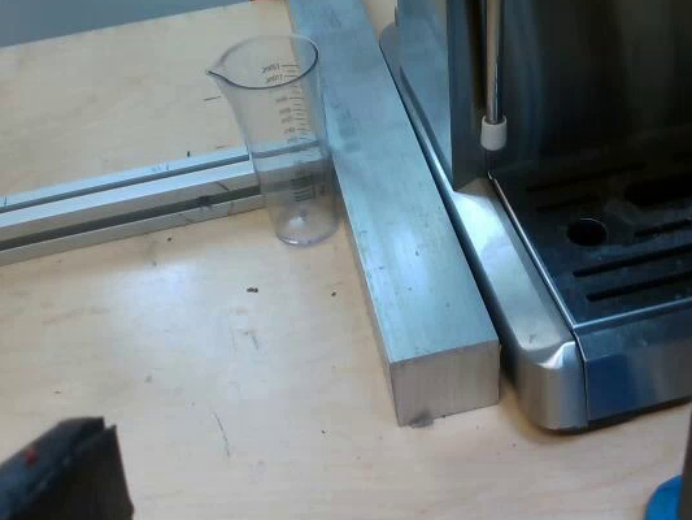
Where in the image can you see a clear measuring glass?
(282, 138)

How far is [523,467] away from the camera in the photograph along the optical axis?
356 mm

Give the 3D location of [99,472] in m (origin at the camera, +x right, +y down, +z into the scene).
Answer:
(-0.034, 0.030, 0.111)

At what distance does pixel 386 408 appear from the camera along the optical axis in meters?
0.389

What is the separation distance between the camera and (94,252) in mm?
506

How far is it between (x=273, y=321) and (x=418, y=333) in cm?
11.4

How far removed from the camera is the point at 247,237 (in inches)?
19.54

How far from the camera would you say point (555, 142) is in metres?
0.411

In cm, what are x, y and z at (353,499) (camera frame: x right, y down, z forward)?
(0.4, 11.0, 35.7)

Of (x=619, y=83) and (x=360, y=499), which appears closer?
(x=360, y=499)

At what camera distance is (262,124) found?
417 mm

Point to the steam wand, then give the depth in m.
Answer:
(492, 66), 0.368 m

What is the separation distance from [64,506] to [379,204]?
330mm

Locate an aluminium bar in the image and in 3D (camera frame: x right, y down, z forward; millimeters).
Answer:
(404, 261), at (29, 1, 388)

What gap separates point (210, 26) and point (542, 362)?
0.467 meters

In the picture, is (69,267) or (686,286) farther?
(69,267)

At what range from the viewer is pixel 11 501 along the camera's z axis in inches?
3.58

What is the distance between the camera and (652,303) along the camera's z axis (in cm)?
34.1

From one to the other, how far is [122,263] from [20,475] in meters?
0.410

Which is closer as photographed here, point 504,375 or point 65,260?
point 504,375
